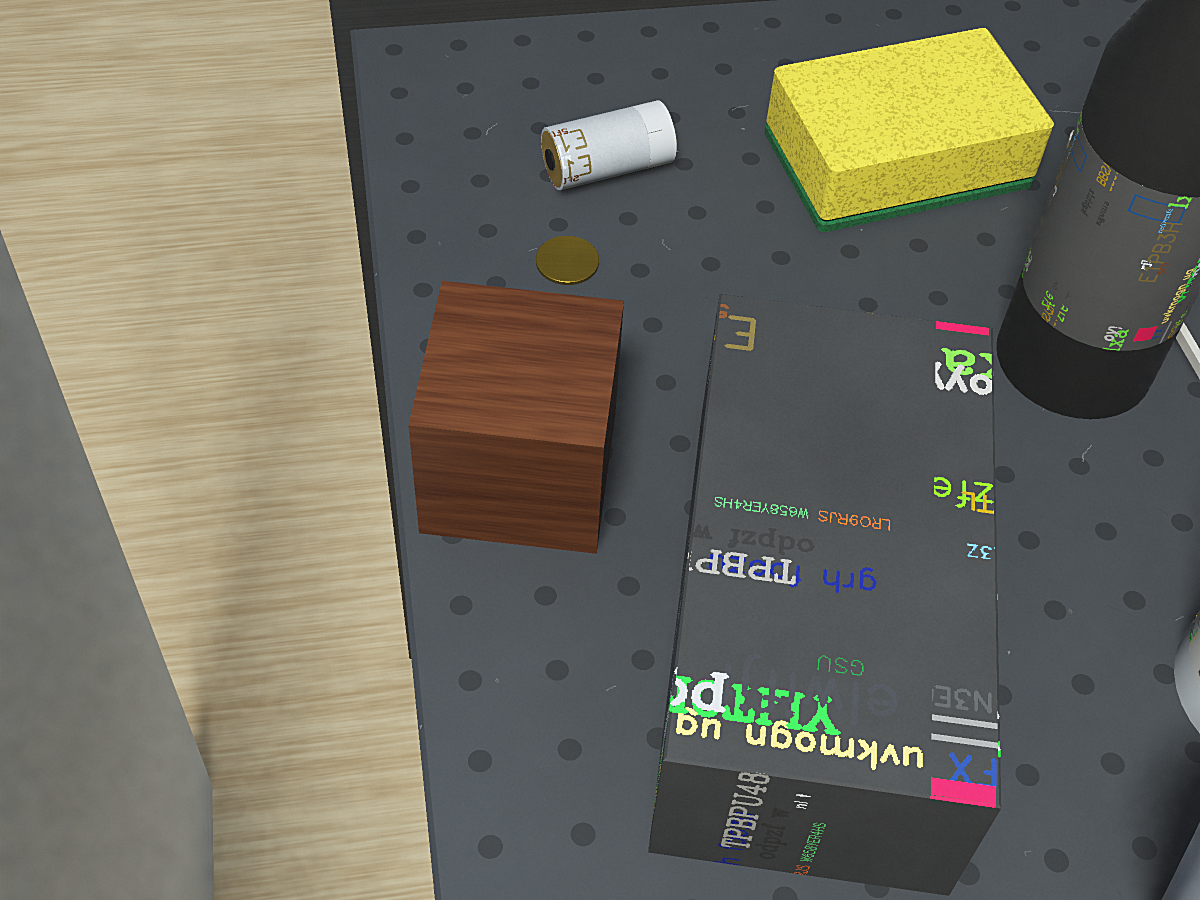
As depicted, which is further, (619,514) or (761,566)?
(619,514)

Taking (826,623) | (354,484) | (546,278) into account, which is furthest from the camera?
(354,484)

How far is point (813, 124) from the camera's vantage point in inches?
24.54

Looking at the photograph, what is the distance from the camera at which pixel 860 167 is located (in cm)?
61.3

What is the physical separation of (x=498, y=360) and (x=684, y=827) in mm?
160

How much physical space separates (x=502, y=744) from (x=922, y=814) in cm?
13.7

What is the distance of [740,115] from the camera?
2.227ft

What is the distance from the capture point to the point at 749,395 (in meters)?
0.50

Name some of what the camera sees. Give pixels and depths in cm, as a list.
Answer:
- battery (608, 145): 63.2 cm
- cube (516, 416): 50.0 cm

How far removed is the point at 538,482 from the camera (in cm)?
51.3

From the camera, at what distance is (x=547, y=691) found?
1.679 feet

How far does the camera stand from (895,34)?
71.5cm

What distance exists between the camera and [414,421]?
0.50m

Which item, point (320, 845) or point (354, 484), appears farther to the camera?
point (354, 484)

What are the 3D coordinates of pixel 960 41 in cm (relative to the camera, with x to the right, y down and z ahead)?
(15.0, -17.0, 65.7)

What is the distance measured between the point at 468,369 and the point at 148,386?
1122 millimetres

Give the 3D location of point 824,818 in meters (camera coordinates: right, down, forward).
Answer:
(0.063, 0.104, 0.443)

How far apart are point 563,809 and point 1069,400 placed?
0.800 feet
